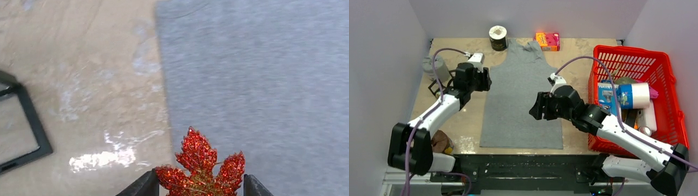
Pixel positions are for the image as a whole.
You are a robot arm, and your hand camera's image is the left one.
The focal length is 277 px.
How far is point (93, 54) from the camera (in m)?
0.263
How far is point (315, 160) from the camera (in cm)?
28.1
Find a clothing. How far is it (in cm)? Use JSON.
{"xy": [311, 97], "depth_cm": 28.8}
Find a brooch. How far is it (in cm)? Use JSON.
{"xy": [199, 180], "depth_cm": 13.6}
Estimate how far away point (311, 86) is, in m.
0.290
